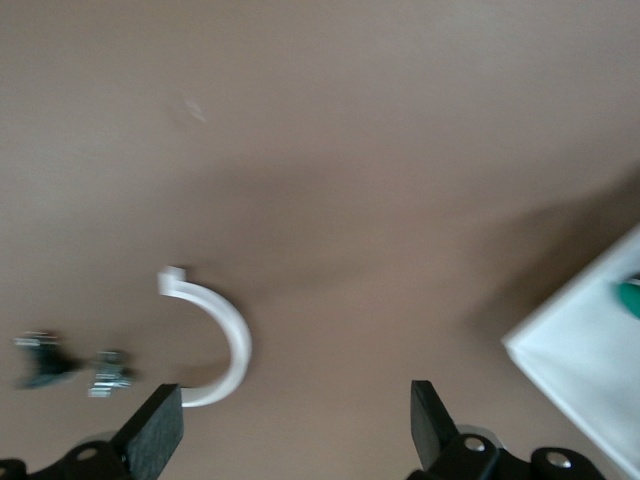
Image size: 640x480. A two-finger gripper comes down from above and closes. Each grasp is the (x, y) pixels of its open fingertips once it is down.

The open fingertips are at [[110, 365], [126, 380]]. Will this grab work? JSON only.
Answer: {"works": false, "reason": "too_narrow"}

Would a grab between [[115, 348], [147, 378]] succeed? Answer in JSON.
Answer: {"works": false, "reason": "misses"}

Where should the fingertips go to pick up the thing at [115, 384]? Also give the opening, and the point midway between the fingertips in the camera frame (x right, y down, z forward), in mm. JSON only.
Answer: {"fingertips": [[89, 387], [132, 369]], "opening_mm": 67, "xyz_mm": [-266, 168, 481]}

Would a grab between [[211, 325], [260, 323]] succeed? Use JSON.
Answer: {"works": true}

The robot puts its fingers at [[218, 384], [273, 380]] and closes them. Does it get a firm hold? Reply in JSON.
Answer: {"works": false, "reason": "finger_hits_object"}

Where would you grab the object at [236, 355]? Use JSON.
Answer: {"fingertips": [[224, 339], [257, 339]]}

